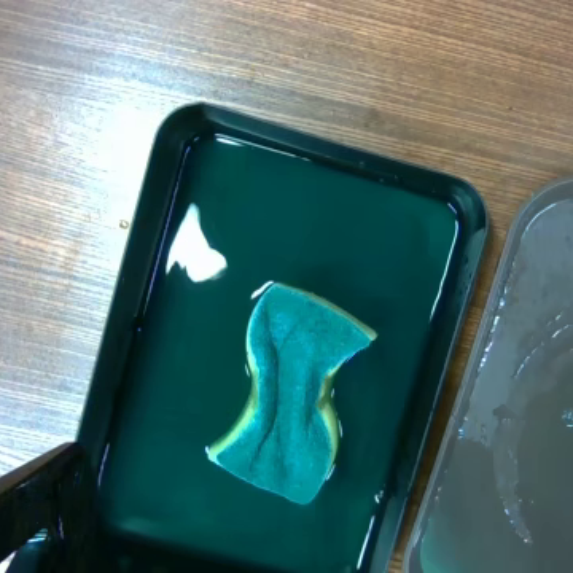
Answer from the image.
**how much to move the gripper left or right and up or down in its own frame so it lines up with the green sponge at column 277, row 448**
0.044 m to the left / 0.140 m down

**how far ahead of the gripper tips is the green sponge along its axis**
about 0.155 m

